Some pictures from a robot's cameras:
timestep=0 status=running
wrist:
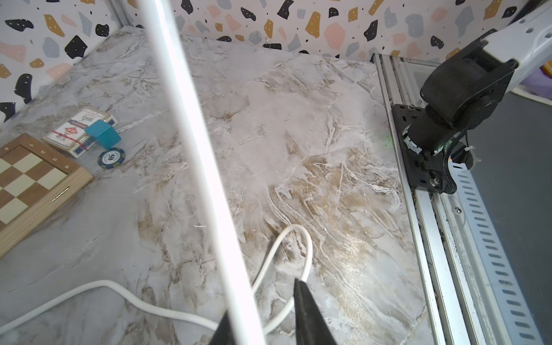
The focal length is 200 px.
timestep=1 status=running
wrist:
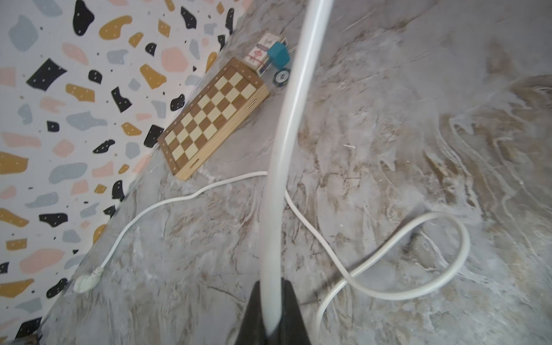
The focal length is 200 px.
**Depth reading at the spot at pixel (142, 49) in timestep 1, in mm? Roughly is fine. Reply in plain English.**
Looks like 409mm.

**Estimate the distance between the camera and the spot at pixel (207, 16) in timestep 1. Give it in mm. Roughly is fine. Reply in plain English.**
It's 478mm away.

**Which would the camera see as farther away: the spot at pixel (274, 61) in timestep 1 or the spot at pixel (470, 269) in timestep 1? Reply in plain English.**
The spot at pixel (274, 61) in timestep 1 is further away.

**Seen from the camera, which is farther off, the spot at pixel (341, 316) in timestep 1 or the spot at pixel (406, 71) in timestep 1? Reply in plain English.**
The farther one is the spot at pixel (406, 71) in timestep 1.

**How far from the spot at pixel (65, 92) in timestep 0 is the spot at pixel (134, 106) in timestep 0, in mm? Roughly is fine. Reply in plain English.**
Around 147mm, point to point.

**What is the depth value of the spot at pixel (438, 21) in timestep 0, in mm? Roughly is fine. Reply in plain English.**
Looks like 509mm.

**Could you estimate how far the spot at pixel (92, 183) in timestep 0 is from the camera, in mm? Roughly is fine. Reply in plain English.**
Approximately 300mm.

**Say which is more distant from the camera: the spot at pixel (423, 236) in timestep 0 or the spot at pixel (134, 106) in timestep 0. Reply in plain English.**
The spot at pixel (134, 106) in timestep 0, by depth.

